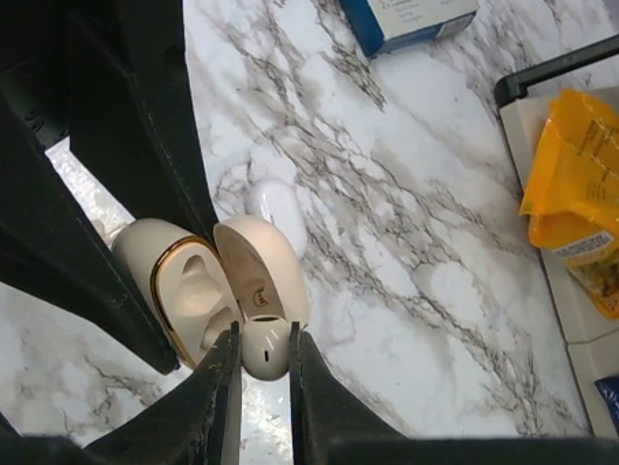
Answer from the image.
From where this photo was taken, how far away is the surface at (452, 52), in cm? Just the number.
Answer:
52.5
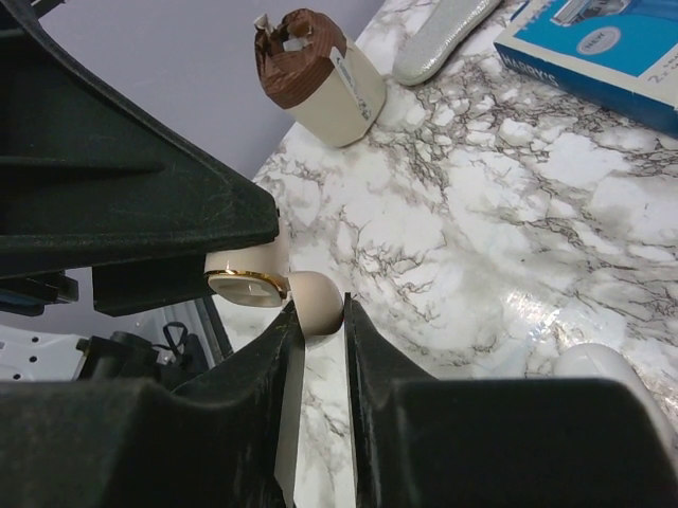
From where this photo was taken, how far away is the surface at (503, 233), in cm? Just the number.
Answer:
32.9
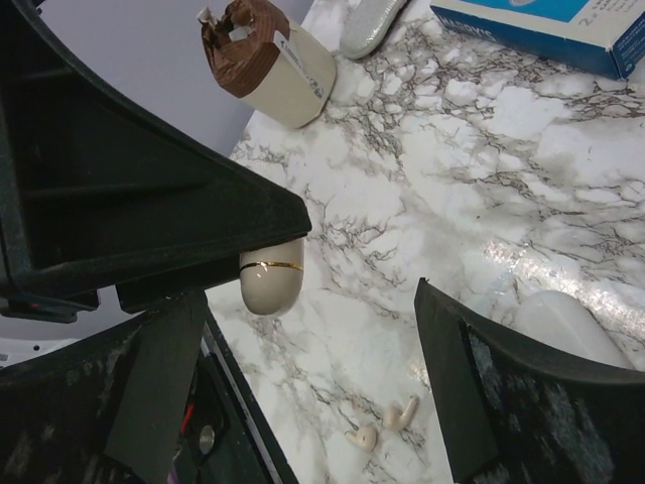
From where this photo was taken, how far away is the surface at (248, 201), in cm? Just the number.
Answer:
12.9
